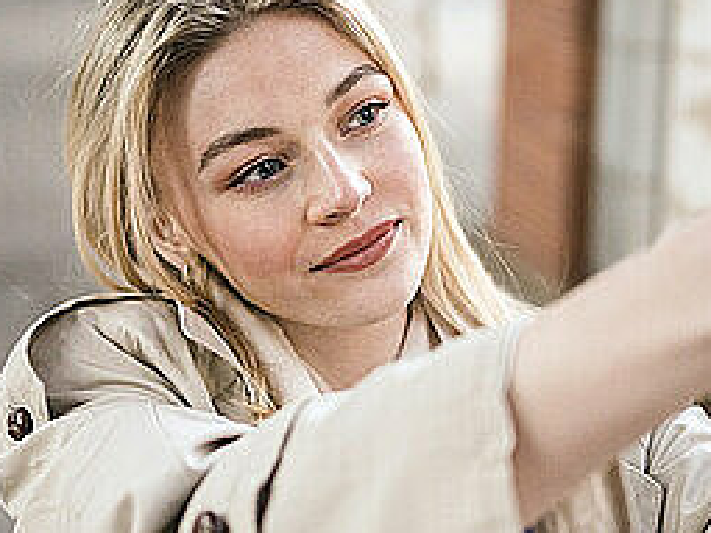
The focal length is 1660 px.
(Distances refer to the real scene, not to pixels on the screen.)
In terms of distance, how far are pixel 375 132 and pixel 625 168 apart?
4.98 metres

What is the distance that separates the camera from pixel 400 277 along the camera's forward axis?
1571 millimetres

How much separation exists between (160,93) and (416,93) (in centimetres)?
28

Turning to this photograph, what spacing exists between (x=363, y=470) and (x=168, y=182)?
66cm

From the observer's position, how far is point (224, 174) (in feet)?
5.03

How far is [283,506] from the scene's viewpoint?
1.01m

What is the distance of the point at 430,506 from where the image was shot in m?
0.96

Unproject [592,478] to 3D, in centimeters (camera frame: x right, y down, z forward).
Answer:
(15, 13, 103)

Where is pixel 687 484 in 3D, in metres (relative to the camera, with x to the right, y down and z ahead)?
(0.32, 0.21, 1.60)

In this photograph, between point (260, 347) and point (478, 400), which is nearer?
point (478, 400)

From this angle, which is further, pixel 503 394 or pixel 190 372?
pixel 190 372

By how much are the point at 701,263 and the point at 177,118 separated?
770 millimetres

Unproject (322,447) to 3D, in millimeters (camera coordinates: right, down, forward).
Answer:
(-20, 110, 1009)

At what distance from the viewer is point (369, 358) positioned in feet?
5.43

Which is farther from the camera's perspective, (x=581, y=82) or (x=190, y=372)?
(x=581, y=82)

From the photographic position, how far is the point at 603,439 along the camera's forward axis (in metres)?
0.95

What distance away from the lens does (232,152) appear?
1.53 metres

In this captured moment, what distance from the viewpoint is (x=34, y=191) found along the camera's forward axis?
9.34 metres

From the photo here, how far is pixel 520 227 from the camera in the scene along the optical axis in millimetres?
7538

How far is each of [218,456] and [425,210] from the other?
21.3 inches

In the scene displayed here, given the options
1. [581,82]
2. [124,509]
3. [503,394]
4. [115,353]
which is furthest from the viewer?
[581,82]

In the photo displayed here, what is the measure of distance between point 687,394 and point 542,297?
5.66 meters

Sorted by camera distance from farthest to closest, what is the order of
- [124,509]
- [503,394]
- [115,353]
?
[115,353], [124,509], [503,394]
